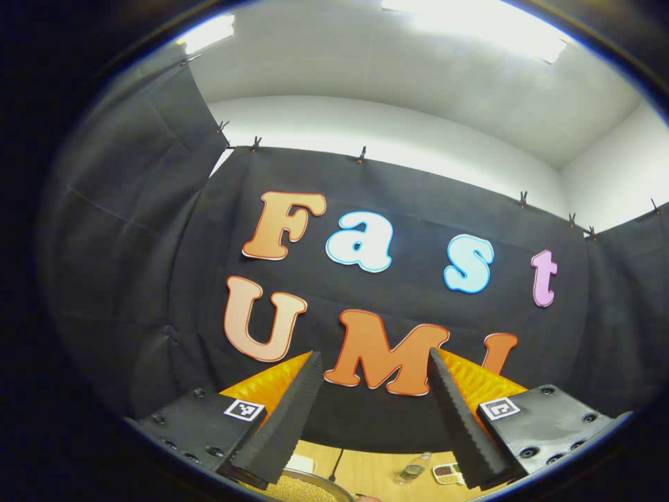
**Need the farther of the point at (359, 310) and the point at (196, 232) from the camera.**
the point at (196, 232)

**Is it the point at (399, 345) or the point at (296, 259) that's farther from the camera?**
the point at (296, 259)

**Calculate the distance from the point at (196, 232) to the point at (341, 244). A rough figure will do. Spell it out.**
six hundred fifty-four millimetres

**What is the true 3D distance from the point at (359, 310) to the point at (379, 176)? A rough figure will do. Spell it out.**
five hundred seventy-two millimetres

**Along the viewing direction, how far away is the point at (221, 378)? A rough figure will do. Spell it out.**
six hundred seventy-nine millimetres

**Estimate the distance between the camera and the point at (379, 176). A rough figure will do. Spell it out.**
eight hundred fourteen millimetres

